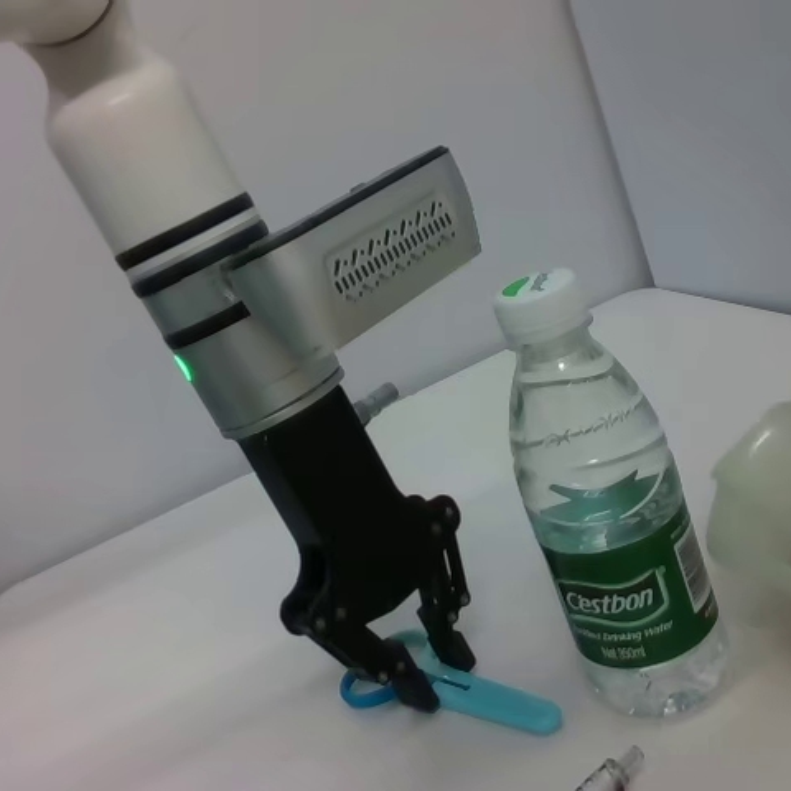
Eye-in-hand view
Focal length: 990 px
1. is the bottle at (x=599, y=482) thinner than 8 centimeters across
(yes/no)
Yes
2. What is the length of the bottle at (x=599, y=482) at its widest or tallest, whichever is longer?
Approx. 7.0 inches
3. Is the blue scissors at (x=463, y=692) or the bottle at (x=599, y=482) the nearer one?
The bottle
